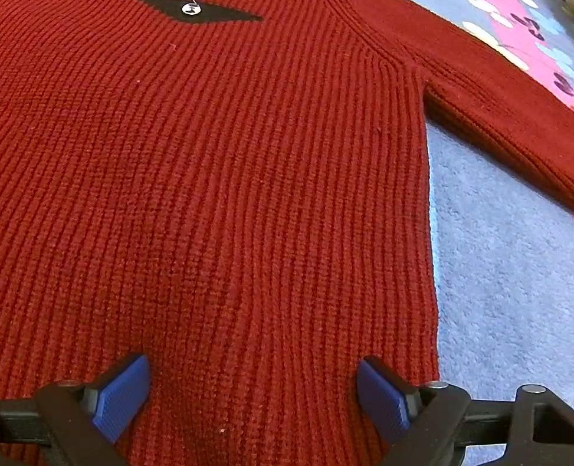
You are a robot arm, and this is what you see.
Query: In the actual world, the red knit sweater @ (118, 146) is how far from the spot at pixel (180, 24)? Measure in cm.
Result: 11.0 centimetres
Query: please estimate depth for the spot at pixel (475, 140)
Measure in cm.
Result: 26.8 centimetres
Query: What's the distance to the flowered blanket @ (519, 240) from the camera position? Measure in cm.
Result: 23.9 centimetres
Query: Is it the case that the spot at pixel (107, 186) lies farther from the camera than the spot at pixel (410, 410)? Yes or no?
Result: yes
Query: distance camera the red knit sweater @ (118, 146)
Measure in cm.
Result: 18.4 centimetres
Query: Give me the depth of the spot at pixel (180, 24). Measure in cm.
Result: 24.6 centimetres
Query: camera to the spot at pixel (22, 213) distance pls
Measure in cm.
Result: 15.9 centimetres
Query: Which one is farther, camera-wise: the spot at pixel (175, 0) or the spot at pixel (459, 253)?
Result: the spot at pixel (175, 0)
